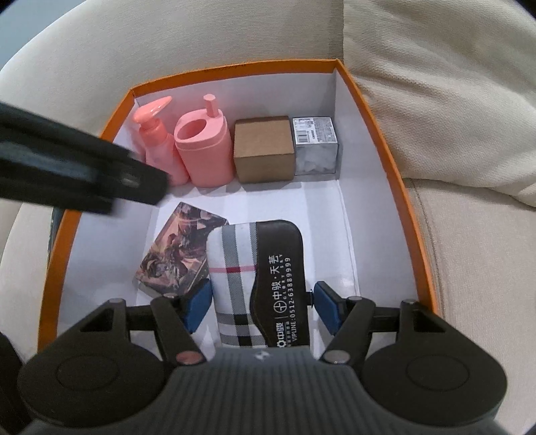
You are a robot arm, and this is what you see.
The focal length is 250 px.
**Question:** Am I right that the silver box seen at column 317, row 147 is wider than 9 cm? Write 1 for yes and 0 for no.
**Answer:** 0

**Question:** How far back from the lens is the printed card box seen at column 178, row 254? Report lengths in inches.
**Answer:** Approximately 7.0 in

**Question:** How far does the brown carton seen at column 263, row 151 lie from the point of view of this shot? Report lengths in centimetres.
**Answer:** Approximately 19.6 cm

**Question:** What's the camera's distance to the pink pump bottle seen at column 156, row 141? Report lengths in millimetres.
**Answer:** Approximately 183 mm

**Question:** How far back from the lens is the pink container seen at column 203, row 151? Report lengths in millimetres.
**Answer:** Approximately 188 mm

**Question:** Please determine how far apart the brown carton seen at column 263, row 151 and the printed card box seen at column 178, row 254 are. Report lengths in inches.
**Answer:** Approximately 4.1 in

